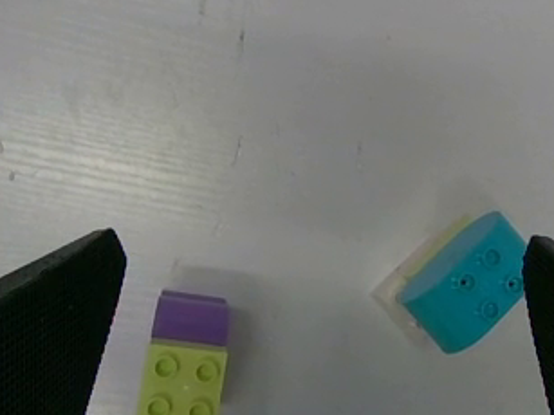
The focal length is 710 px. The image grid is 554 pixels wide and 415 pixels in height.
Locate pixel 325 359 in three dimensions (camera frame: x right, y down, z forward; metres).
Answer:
(0.026, 0.079, 0.372)

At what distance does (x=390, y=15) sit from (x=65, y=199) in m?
0.198

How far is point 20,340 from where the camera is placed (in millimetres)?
112

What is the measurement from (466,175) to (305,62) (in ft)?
0.357

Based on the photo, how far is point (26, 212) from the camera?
1.179 feet

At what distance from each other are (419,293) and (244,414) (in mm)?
118

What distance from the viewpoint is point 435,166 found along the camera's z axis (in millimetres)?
384

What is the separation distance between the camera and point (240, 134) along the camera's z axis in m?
0.373

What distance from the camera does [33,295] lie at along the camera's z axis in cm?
11.6

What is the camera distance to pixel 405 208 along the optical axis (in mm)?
381

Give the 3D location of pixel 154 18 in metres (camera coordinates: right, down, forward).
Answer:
(-0.064, -0.099, 0.371)

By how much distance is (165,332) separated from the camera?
30.6 cm

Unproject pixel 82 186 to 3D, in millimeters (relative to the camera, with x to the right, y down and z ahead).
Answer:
(-96, -11, 363)

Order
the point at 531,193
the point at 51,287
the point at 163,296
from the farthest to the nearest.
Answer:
1. the point at 531,193
2. the point at 163,296
3. the point at 51,287

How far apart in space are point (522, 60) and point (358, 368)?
0.197m

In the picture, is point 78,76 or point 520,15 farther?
point 520,15

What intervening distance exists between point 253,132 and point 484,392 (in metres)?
0.188

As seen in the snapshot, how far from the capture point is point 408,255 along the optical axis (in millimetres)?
380

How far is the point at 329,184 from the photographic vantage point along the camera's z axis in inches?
14.84

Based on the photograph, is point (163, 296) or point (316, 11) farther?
point (316, 11)

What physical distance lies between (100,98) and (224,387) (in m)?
0.159

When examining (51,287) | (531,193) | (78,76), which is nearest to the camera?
(51,287)

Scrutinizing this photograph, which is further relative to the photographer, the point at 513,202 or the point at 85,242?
the point at 513,202
